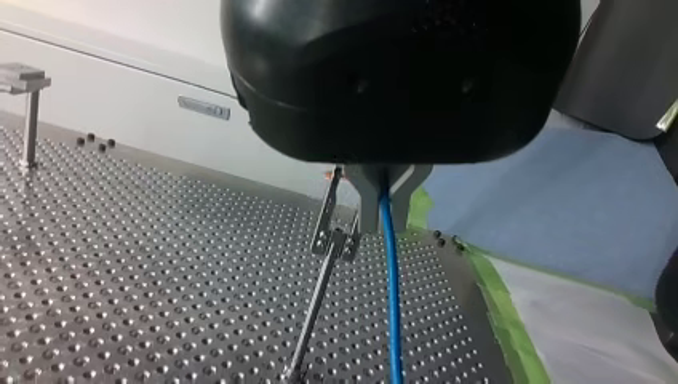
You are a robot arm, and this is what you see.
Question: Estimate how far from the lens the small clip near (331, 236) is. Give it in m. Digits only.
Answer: 0.326

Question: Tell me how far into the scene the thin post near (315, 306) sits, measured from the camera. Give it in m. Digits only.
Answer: 0.347

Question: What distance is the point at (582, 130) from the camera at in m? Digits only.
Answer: 1.164

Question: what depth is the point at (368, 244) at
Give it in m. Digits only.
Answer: 0.637

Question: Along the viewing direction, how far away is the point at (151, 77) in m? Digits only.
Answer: 1.114

